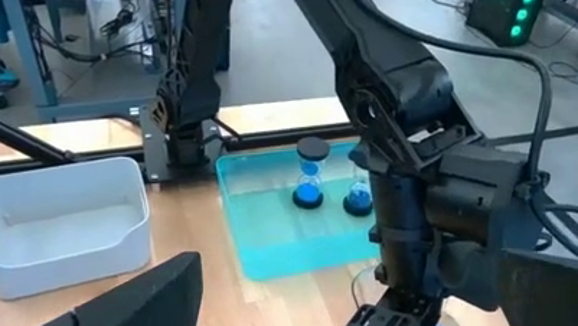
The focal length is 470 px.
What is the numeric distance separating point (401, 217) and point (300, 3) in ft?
0.633

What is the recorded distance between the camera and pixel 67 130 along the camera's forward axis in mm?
810

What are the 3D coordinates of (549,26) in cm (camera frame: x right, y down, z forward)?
(213.4, -111.0, 376.6)

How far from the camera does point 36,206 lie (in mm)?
622

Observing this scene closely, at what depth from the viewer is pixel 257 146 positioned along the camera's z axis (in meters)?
0.808

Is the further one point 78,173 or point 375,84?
point 78,173

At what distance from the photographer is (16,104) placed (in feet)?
7.425

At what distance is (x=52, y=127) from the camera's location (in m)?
0.815

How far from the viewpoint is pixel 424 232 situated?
36.5cm

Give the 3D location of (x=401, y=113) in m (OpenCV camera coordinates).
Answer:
(0.080, -0.035, 0.330)

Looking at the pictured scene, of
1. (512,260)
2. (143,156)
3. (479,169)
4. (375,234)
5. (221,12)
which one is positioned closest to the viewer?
(512,260)

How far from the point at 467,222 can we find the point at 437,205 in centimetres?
2.5

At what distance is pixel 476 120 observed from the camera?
2586 millimetres

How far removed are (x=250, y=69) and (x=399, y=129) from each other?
2.577 meters

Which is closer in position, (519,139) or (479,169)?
(479,169)

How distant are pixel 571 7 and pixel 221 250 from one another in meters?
3.649

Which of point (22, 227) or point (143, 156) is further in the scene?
point (143, 156)

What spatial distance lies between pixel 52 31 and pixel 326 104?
2335 millimetres

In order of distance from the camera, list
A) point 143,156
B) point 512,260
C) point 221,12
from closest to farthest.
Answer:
point 512,260, point 221,12, point 143,156

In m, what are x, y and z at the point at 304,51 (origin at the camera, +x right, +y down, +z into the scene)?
(0.109, -0.723, 3.091)

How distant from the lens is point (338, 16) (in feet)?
1.187

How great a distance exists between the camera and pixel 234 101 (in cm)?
254.2

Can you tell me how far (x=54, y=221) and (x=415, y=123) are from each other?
513mm
